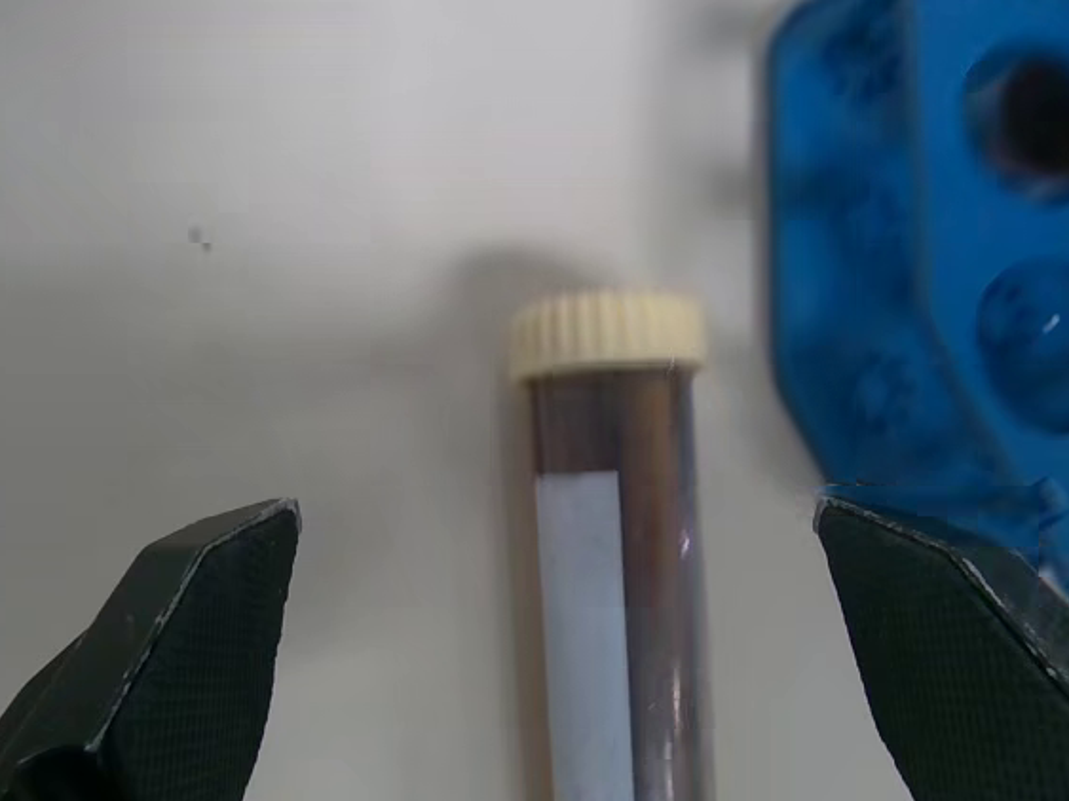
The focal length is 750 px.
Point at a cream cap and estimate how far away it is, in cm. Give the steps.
Pixel: (608, 335)
Opposite edges: (511, 339), (702, 326)
Apparent size = √((702 - 511)² + (339 - 326)²) = 191 px
Actual size ≈ 3.5 cm
Distance from the camera = focal length × actual size / apparent size = 750 × 3.5 / 191 = 13.7 cm
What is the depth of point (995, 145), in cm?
12.8
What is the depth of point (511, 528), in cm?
15.0
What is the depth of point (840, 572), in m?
0.095
